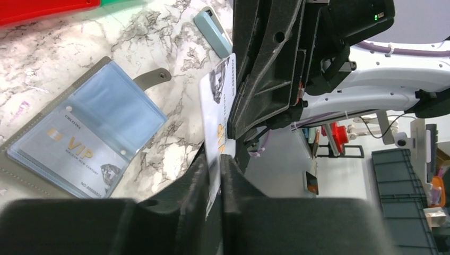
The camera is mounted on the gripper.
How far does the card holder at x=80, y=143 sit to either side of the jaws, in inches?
Should be 5.5in to the left.
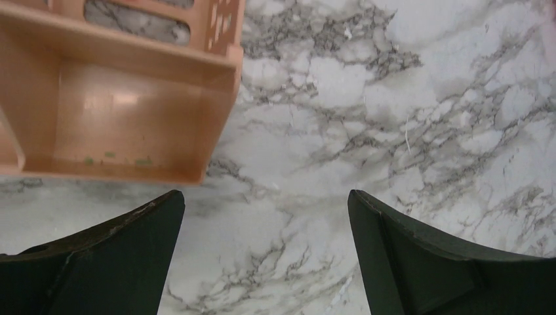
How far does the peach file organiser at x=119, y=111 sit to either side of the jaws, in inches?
Should be 3.7in to the left.
